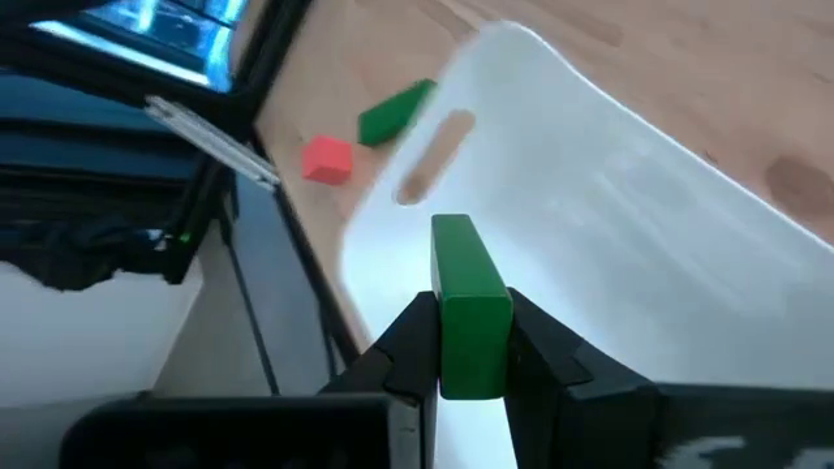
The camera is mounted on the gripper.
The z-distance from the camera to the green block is 3 in.
